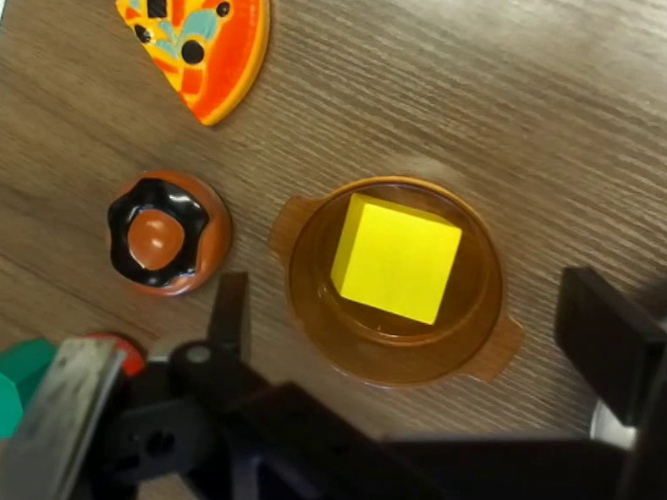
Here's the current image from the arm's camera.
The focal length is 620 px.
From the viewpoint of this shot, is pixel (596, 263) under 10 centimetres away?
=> no
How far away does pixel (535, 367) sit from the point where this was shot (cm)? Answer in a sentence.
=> The depth of pixel (535, 367) is 28 centimetres.
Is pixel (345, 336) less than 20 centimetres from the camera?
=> no
